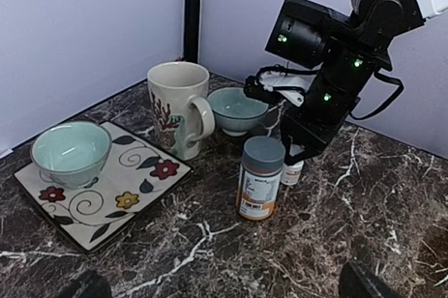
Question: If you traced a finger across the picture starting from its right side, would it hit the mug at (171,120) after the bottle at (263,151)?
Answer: Yes.

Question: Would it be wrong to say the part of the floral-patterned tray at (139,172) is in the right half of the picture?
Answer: Yes.

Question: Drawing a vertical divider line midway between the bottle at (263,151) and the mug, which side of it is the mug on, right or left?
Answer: Left.

